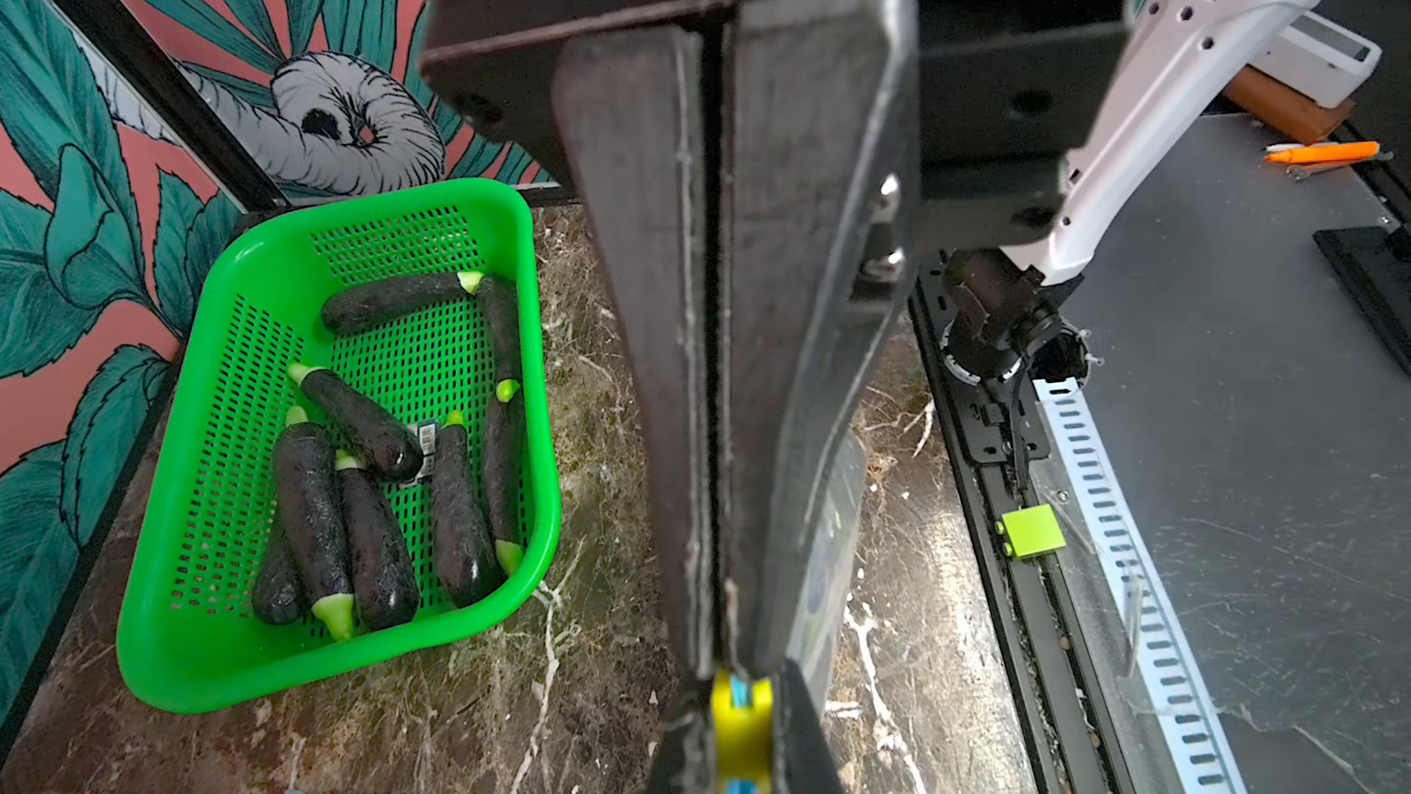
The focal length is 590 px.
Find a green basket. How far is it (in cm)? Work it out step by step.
Position in the image: (192, 646)
Edge pixels: (158, 464), (548, 423)
Apparent size = √((548 - 158)² + (464 - 423)²) = 392 px
Real size ≈ 26.9 cm
Depth = focal length · real size / apparent size = 590 · 26.9 / 392 = 40.5 cm
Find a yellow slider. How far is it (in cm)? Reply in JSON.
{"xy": [741, 747], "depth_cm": 7.9}
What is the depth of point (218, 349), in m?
0.469
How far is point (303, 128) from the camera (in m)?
0.665
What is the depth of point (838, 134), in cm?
6.8
